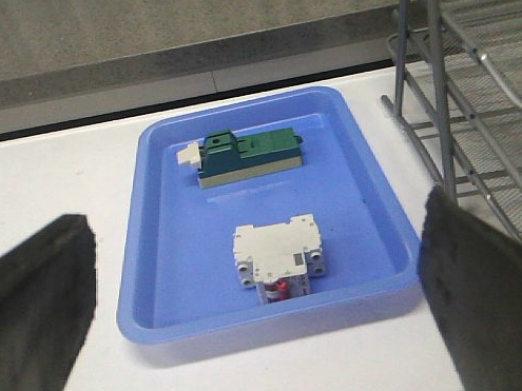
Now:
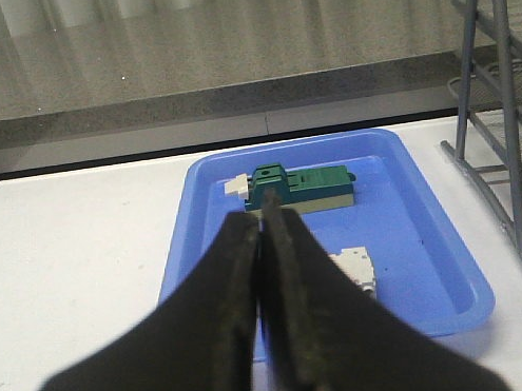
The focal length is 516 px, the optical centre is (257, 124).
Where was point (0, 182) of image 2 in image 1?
out of view
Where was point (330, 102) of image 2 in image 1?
[276, 59]
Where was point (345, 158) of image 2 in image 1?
[292, 116]
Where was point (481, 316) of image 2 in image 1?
[415, 274]
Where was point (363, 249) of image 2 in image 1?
[310, 216]
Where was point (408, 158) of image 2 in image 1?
[351, 118]
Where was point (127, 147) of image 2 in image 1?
[74, 112]
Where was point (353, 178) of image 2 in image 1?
[300, 140]
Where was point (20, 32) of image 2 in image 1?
out of view
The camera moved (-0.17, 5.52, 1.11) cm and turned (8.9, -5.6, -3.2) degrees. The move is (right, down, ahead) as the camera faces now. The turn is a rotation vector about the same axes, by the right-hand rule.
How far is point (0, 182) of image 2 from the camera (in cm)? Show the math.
Match in image 1: out of view, so can't triangulate
Estimated depth ≈ 77.9 cm
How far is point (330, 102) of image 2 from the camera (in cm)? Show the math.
Match in image 1: (276, 59)
Lens distortion: small
With the camera's turn undone = (276, 59) rotated by (-8.9, 5.6, 3.2) degrees = (328, 142)
Shift in y = 142 − 102 = 40 px
Pixels from centre = 142 − 124 = 18 px
Depth = (focal length × move down − pixels from centre × move ahead) / shift = (516 × 5.52 − 18 × 1.11) / 40 = (2848.32 − 19.98) / 40 = 2828.34 / 40 = 70.7 cm
